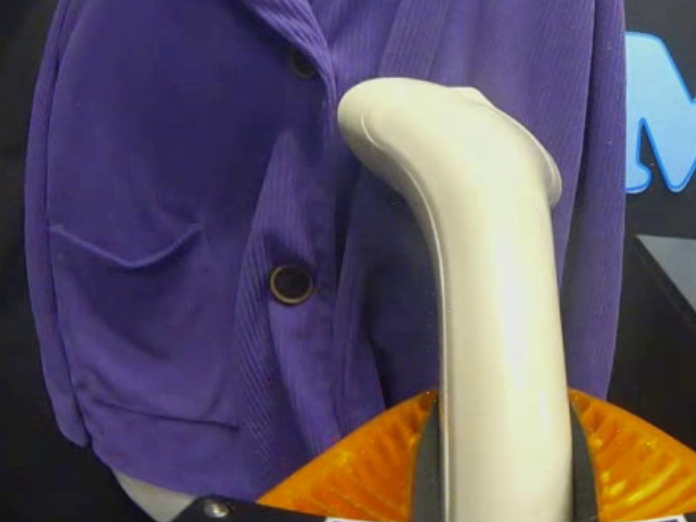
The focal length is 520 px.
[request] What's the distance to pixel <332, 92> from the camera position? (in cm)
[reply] 22.0cm
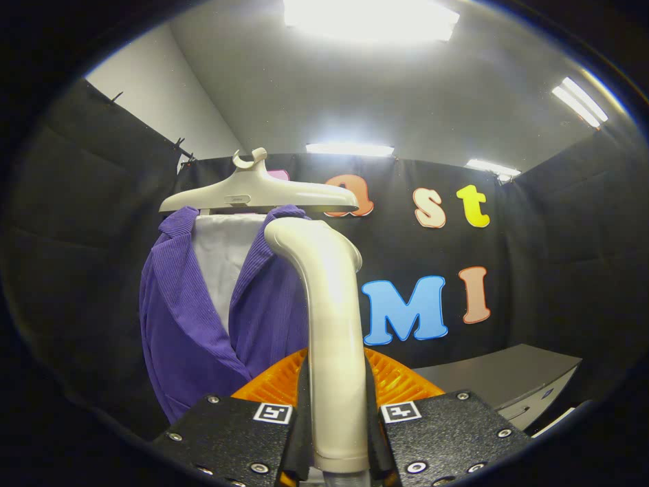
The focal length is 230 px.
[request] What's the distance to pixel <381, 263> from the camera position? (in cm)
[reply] 85.7cm
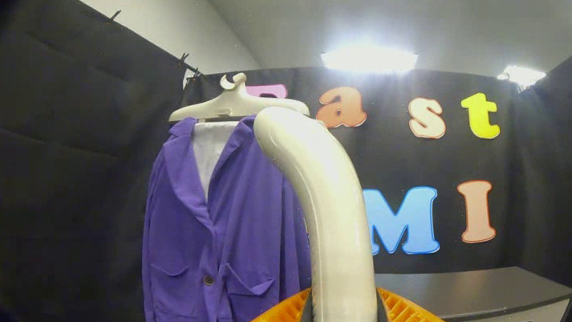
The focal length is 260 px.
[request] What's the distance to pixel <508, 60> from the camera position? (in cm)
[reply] 208.5cm
